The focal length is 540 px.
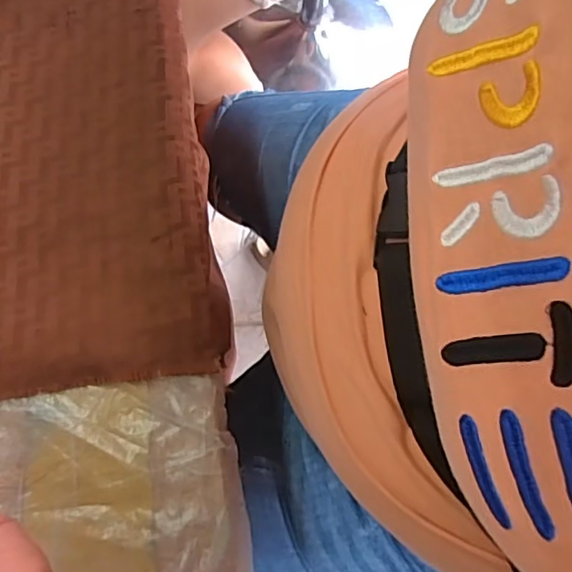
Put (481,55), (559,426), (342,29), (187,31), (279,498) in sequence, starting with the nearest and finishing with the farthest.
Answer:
(559,426) < (481,55) < (279,498) < (187,31) < (342,29)

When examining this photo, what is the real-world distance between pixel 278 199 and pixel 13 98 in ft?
0.84

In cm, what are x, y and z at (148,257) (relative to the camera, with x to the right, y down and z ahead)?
(-8.6, -2.0, 33.2)

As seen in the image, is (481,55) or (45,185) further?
(45,185)

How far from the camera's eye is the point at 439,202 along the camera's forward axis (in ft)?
0.67

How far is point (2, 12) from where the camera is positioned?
36.0 cm

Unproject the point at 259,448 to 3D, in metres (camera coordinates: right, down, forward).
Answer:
(-0.023, 0.121, 0.452)

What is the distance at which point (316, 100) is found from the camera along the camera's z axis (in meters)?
0.53

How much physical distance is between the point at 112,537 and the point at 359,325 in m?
0.18

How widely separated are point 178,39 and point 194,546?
12.73 inches

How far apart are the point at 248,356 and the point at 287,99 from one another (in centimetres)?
53.9

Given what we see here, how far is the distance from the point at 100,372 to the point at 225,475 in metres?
0.09

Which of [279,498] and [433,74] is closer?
[433,74]

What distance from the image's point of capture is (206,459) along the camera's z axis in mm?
321

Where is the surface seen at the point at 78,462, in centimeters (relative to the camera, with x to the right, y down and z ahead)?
(-11.8, 9.5, 31.9)

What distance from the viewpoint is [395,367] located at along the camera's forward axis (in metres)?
0.27

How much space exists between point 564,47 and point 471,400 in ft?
0.38

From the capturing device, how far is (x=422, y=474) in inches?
10.92

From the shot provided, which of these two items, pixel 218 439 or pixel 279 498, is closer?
pixel 218 439

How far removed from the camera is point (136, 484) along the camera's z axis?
1.042 feet

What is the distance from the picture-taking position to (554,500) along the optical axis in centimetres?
16.6

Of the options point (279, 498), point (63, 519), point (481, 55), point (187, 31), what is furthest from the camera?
point (187, 31)

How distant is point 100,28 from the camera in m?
0.36
